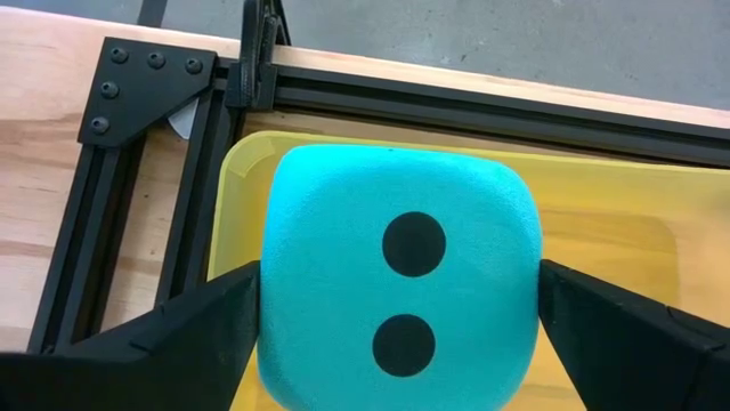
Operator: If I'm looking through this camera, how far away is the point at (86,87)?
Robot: 21.5 centimetres
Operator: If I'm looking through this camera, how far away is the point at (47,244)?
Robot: 20.0 centimetres
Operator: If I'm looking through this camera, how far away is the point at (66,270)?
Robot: 18.3 centimetres
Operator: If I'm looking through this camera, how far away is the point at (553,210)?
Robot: 21.2 centimetres
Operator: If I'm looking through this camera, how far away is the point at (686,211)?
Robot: 21.3 centimetres
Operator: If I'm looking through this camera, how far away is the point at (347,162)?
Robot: 9.7 centimetres
